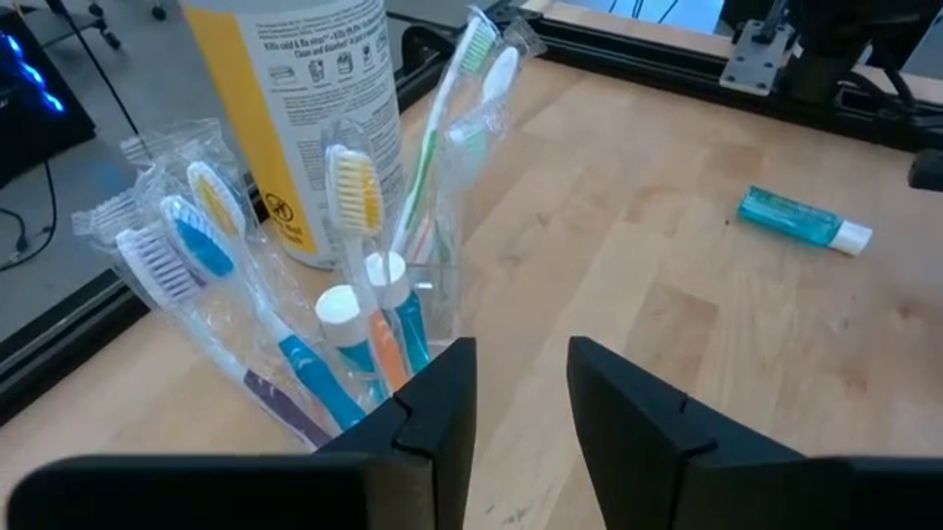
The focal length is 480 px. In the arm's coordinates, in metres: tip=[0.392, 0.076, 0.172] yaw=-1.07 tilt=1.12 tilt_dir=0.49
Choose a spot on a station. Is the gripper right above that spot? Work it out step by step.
Station: at (369, 318)
Spot straight below the gripper: below the picture
Gap right in the picture ≈ -0.048 m
Gap up in the picture ≈ 0.044 m
Picture right, in the arm's axes = (cos(yaw), sin(yaw)) = (cos(-1.07), sin(-1.07)) = (0.480, -0.877)
Picture up, in the arm's axes = (-sin(yaw), cos(yaw)) = (0.877, 0.480)
Move = gap right × picture right + gap up × picture up = -0.048 × (0.480, -0.877) + 0.044 × (0.877, 0.480) = (0.016, 0.063) m
New position = tip + move = (0.392, 0.076) + (0.016, 0.063) = (0.408, 0.139) m
Distance to move = √(0.016² + 0.063²) = 0.065 m
Lined up (within 0.02 m)? 0.065 ≥ 0.02, so no
